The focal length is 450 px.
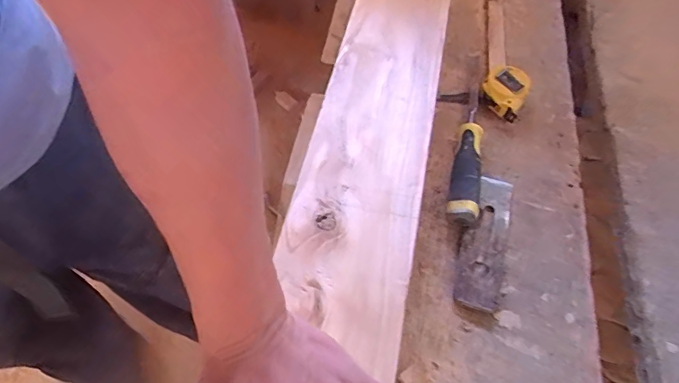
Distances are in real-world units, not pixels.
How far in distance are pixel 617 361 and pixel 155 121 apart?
1.16 metres

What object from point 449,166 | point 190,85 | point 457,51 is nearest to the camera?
point 190,85

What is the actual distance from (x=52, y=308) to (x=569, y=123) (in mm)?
656

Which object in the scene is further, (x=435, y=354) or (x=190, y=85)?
(x=435, y=354)

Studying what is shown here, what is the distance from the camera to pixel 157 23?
19.5 cm

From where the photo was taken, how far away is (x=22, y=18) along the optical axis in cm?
40.4

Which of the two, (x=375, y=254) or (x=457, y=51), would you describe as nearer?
(x=375, y=254)

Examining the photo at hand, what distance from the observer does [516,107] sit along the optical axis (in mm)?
559

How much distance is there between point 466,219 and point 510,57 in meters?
0.30

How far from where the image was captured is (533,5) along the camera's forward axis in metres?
0.72

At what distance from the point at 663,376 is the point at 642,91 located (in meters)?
0.38

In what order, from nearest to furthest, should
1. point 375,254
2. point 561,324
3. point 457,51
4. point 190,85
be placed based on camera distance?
point 190,85 → point 375,254 → point 561,324 → point 457,51

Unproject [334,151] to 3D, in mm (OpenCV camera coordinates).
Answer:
(-5, -39, 437)

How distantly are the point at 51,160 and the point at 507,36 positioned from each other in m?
0.61

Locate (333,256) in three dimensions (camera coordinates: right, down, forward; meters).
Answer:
(-0.005, 0.054, 0.378)

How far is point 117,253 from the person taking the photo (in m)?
0.60

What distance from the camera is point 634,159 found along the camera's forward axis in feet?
1.78

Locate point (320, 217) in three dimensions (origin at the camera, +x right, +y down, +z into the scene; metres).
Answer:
(-0.017, 0.023, 0.398)

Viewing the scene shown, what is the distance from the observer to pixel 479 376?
1.336ft

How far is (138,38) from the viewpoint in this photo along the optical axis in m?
0.20

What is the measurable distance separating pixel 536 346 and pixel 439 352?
0.299 feet

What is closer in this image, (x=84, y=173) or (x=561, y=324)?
(x=561, y=324)

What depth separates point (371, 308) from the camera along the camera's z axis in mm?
351
